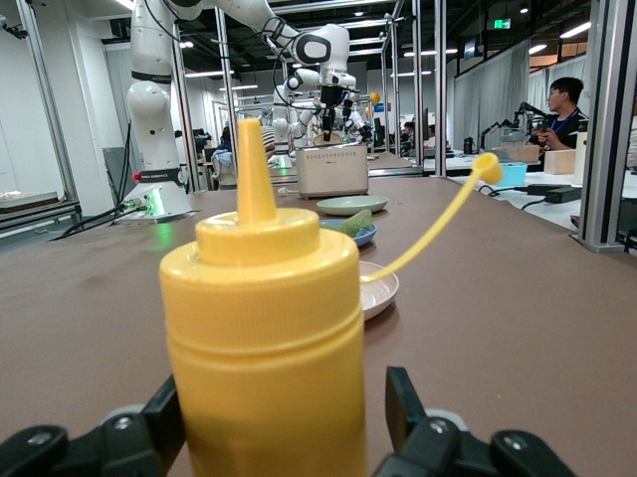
Operator: If you measured from the camera, would the spot at pixel (295, 57) or the spot at pixel (325, 239) be closer?
Robot: The spot at pixel (325, 239)
Operator: If you measured from the camera, would the spot at pixel (400, 274) or the spot at pixel (91, 234) be closer?
Robot: The spot at pixel (400, 274)
Operator: If you measured from the camera, would the spot at pixel (334, 132) or the spot at pixel (163, 141) be closer?
Robot: The spot at pixel (163, 141)
Operator: Would you say the spot at pixel (327, 53) lies more than 30 inches from where the camera is? Write 1 for yes and 0 for no.
Robot: 1
Operator: In three-dimensional space, how far apart are the spot at pixel (325, 239) and the spot at pixel (91, 234)? Answer in inches. A rough figure will do.
Robot: Approximately 43 inches
Operator: Distance, the spot at pixel (334, 132) to the spot at pixel (400, 274)? Answer in inches. A rough figure will do.
Robot: Approximately 36 inches
